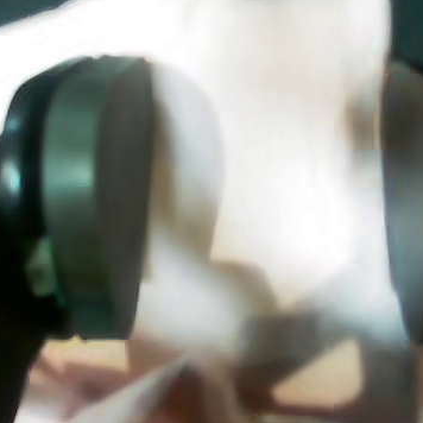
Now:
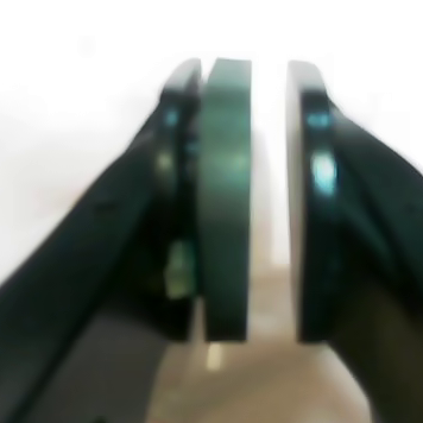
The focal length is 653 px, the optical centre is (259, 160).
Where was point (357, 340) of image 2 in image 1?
on the gripper
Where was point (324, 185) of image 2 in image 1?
moved
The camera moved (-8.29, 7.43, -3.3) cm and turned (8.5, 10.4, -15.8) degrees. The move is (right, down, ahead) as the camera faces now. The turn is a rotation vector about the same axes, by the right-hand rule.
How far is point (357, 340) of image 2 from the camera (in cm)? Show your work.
Match in image 1: it moves with the camera, so can't triangulate
Depth ≈ 9.0 cm
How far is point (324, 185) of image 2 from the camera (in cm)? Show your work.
Match in image 1: it moved, so can't triangulate
Depth ≈ 8.9 cm
